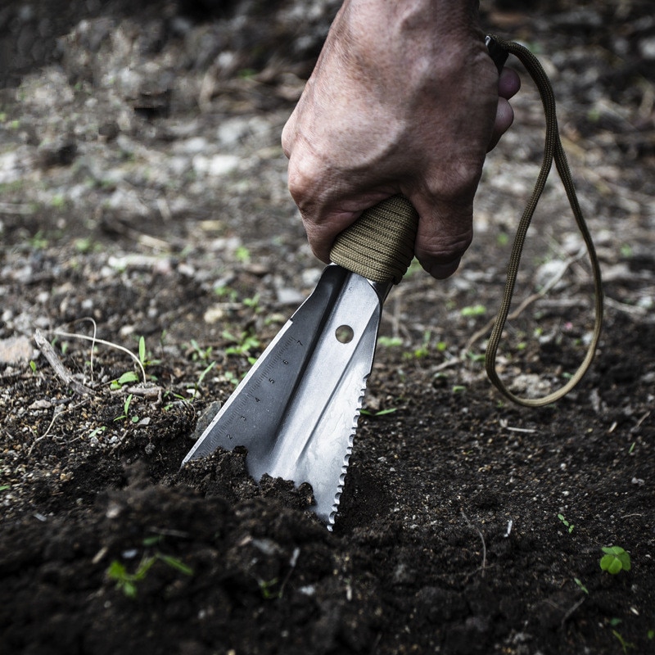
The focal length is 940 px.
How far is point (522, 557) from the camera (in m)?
0.411
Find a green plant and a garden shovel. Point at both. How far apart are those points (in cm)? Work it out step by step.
Green plant: pixel (142, 571), depth ≈ 35.1 cm
Garden shovel: pixel (320, 362), depth ≈ 43.9 cm
Gap across the image ≈ 10.0 cm
Depth gap = 43.9 - 35.1 = 8.8 cm
Total distance = √(gap across the image² + depth gap²) = √(10.0² + 8.8²) = 13.3 cm
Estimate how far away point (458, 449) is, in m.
0.486
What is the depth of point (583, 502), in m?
0.450
